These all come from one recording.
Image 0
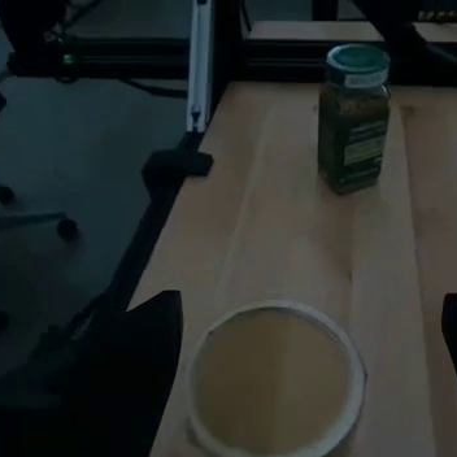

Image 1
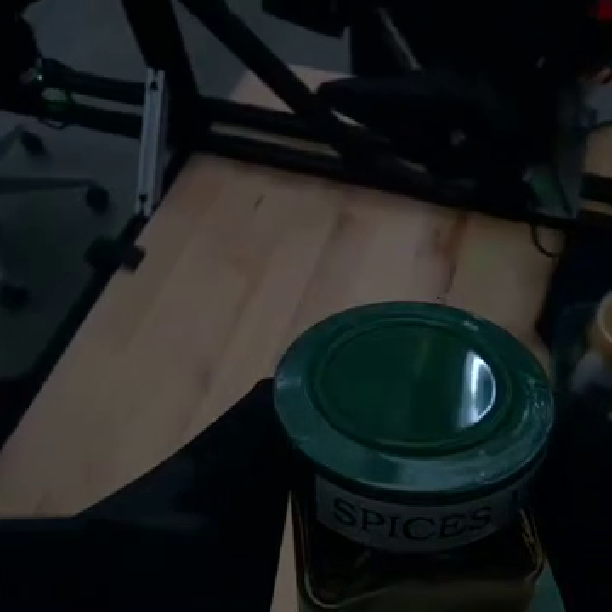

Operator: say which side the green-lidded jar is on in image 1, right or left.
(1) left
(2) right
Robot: (2)
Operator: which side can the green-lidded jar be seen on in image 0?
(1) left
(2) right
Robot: (2)
